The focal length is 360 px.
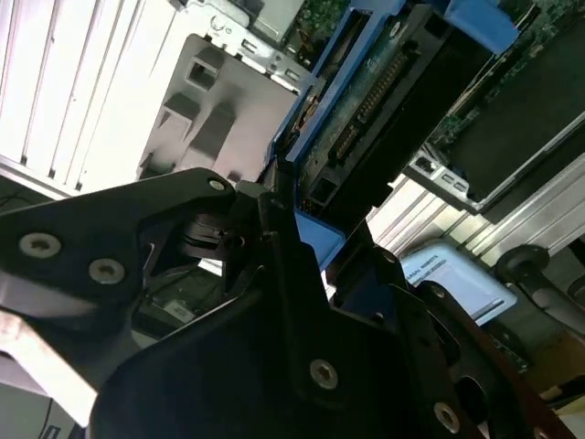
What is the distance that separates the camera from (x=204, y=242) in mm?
111

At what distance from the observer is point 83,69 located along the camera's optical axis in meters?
0.446

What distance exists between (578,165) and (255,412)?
0.606 m

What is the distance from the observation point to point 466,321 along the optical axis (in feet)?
0.371

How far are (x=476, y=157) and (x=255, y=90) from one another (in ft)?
0.883

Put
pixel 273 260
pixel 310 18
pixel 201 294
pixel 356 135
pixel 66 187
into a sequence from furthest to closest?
pixel 201 294 > pixel 66 187 > pixel 310 18 > pixel 356 135 > pixel 273 260

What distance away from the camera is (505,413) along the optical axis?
0.290ft

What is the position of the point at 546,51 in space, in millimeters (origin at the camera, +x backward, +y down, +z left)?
(-391, -180, -278)

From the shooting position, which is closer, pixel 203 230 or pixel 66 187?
pixel 203 230

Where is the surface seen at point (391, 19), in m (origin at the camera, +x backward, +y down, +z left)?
(-0.127, -0.069, -0.035)

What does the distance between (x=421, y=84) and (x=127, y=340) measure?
10.5 centimetres

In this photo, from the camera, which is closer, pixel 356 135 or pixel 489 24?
pixel 489 24

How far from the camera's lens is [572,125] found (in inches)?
11.60

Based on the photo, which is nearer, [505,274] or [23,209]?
[23,209]

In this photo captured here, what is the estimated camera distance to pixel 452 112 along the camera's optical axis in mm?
437

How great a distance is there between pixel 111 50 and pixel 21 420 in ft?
3.532

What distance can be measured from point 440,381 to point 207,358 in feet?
0.165

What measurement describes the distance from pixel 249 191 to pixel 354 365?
0.221 ft

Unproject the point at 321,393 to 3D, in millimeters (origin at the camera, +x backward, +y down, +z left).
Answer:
(-64, 31, -5)

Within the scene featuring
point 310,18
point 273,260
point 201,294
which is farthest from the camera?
point 201,294

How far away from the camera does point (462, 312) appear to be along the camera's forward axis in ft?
0.387

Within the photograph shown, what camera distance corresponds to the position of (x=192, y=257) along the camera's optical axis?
0.109m

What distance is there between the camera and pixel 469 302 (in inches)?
24.32
